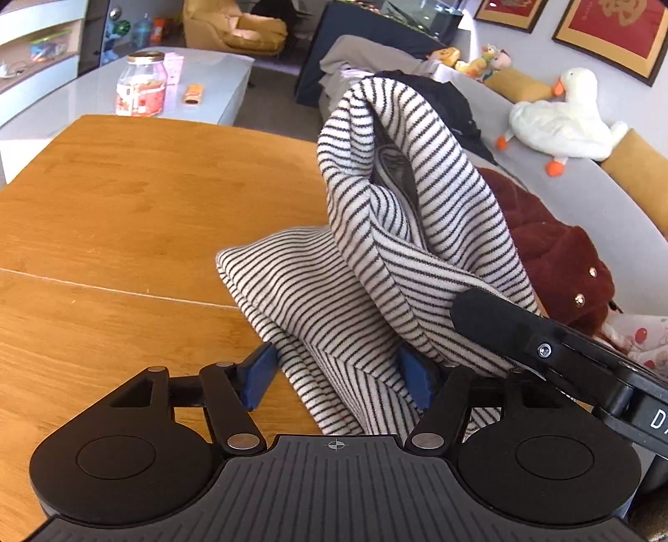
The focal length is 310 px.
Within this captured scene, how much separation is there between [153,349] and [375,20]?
7.993 feet

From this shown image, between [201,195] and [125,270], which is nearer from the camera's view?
[125,270]

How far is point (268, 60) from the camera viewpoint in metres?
3.010

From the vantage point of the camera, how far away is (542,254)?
0.398 meters

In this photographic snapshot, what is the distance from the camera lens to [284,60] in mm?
3263

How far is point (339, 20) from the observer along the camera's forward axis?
1643 mm

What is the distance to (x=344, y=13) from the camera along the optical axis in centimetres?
160.7

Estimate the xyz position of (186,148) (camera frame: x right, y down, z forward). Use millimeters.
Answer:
(-155, -134, 282)

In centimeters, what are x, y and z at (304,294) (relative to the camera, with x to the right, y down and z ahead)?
(-1.5, 0.9, 15.1)

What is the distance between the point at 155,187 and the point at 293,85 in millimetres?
2838

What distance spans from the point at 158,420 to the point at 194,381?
2.9 cm

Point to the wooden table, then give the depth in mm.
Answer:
(125, 217), 195 mm

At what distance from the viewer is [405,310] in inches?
4.75

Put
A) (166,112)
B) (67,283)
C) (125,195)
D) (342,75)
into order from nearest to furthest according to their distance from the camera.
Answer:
(67,283), (125,195), (166,112), (342,75)

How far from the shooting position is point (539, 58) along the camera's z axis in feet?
3.682

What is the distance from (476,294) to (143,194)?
0.248 m

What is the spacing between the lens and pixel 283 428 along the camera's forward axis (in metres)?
0.144

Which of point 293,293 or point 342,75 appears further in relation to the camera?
point 342,75

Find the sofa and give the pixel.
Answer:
(626, 209)
